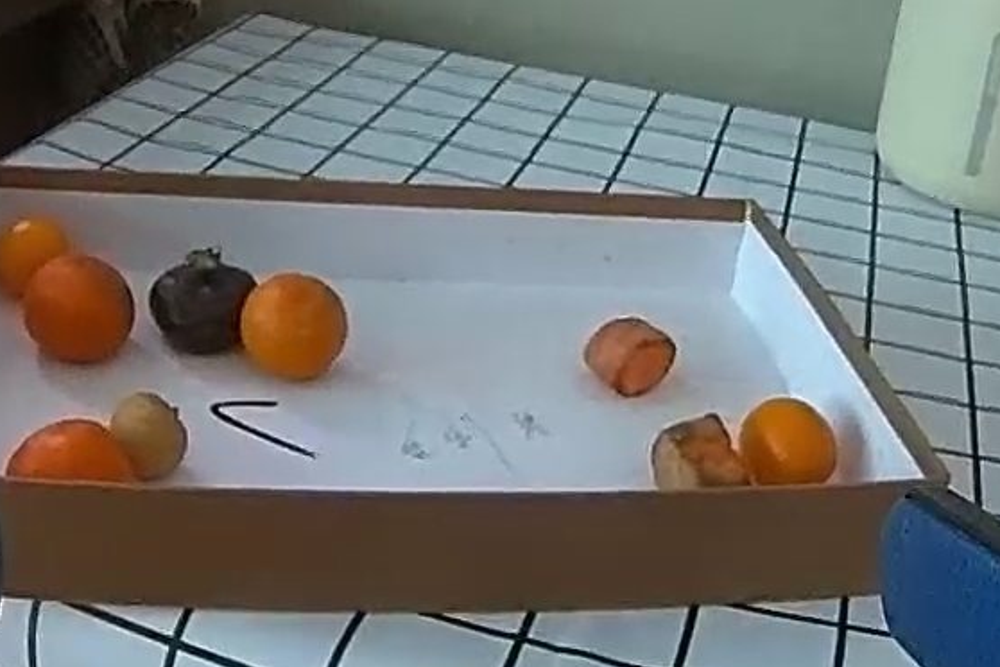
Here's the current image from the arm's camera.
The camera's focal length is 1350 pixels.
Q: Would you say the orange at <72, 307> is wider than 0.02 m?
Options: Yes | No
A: Yes
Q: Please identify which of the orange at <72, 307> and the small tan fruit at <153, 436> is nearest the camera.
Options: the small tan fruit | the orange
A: the small tan fruit
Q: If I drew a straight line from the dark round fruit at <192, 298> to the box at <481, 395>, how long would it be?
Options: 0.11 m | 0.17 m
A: 0.11 m
